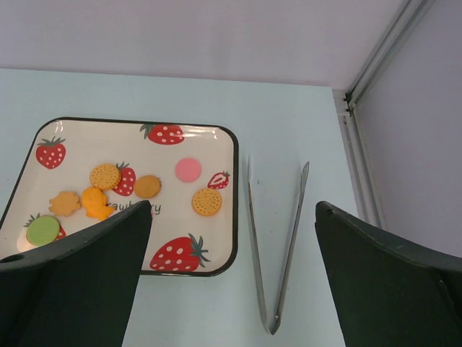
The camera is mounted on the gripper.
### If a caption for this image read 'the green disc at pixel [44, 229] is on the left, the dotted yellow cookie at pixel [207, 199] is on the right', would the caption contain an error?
No.

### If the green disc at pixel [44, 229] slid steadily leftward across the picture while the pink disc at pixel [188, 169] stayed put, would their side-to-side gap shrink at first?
No.

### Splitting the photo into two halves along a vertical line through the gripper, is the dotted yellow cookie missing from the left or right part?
Right.

